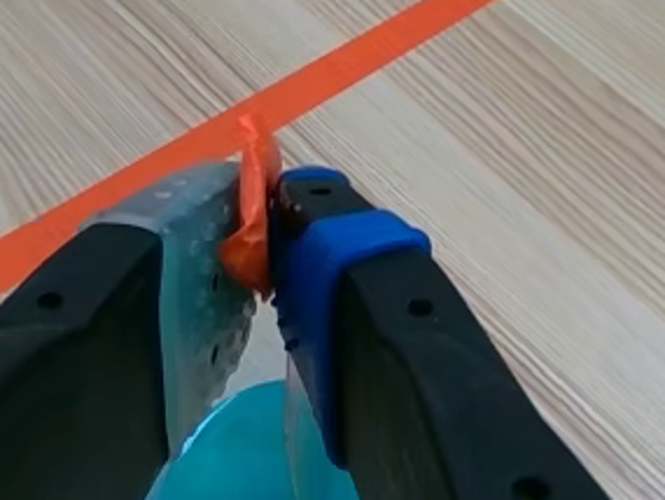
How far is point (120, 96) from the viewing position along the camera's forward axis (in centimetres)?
36.7

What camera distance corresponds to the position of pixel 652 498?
0.302 m

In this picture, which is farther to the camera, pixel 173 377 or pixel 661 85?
pixel 661 85

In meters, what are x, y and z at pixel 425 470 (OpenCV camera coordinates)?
(0.007, 0.017, 0.074)

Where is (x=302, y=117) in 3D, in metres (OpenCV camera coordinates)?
(-0.012, -0.054, 0.370)

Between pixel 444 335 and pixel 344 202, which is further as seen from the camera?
pixel 344 202

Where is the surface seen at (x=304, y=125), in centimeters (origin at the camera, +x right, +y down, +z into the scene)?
(-1.1, -5.1, 36.9)

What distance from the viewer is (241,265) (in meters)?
0.123

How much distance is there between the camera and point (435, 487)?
0.071m

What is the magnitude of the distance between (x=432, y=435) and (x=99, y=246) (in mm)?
46

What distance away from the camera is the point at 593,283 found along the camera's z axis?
34.3 cm

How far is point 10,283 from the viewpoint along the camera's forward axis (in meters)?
0.318

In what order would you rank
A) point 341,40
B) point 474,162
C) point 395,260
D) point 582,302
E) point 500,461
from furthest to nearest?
point 341,40 → point 474,162 → point 582,302 → point 395,260 → point 500,461

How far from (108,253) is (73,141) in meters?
0.269

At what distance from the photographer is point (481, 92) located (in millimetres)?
389

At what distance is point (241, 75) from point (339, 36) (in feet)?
0.164

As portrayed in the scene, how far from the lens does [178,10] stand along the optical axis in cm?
39.6

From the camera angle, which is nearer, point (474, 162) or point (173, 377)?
point (173, 377)

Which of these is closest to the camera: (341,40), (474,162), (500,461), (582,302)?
(500,461)

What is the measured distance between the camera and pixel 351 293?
0.097m

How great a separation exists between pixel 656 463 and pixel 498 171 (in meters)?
0.126

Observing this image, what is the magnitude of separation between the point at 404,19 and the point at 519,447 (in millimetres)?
358

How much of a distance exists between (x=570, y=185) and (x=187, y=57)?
167 millimetres
